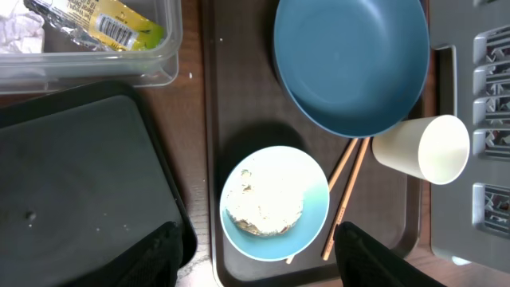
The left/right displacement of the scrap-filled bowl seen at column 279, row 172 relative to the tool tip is 26mm right.
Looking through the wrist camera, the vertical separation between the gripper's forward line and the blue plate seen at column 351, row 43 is 43mm up.
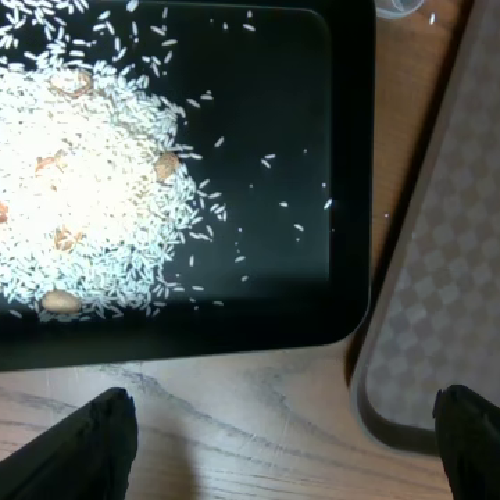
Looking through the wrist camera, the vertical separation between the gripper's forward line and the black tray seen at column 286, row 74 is 51mm up.
